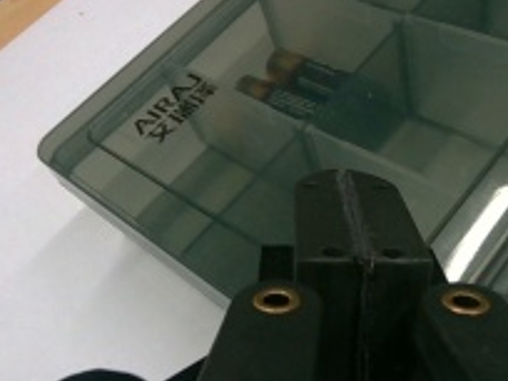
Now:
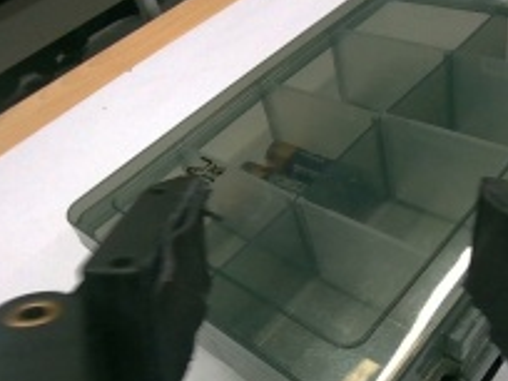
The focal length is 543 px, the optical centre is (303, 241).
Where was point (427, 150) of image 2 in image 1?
[459, 60]
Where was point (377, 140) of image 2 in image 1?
[398, 48]
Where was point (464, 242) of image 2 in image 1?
[506, 178]
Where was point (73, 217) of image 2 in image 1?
[45, 155]
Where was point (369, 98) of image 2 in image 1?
out of view
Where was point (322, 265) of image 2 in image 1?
hidden
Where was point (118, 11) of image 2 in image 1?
out of view
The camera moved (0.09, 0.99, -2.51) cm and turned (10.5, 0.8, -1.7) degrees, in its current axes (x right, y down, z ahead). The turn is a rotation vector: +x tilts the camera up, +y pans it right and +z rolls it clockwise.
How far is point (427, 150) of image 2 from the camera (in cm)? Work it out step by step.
Match in image 1: (459, 60)
Lens distortion: small
With the camera's turn undone = (459, 60) rotated by (-10.5, -0.8, 1.7) degrees = (448, 170)
Disparity in x = 448 - 427 = 21 px
Pixels from centre = 448 - 303 = 145 px
Depth = (focal length * move right - pixels from centre * move ahead) / disparity = (543 * 0.09 - 145 * (-2.51)) / 21 = (48.87 - (-363.95)) / 21 = 412.82 / 21 = 19.7 cm
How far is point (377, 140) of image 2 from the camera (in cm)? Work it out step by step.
Match in image 1: (398, 48)
Lens distortion: small
With the camera's turn undone = (398, 48) rotated by (-10.5, -0.8, 1.7) degrees = (390, 157)
Disparity in y = 157 - 140 = 17 px
Pixels from centre = 157 - 241 = -84 px
Depth = (focal length * move down - pixels from centre * move ahead) / disparity = (543 * 0.99 - (-84) * (-2.51)) / 17 = (537.57 - 210.84) / 17 = 326.73 / 17 = 19.2 cm
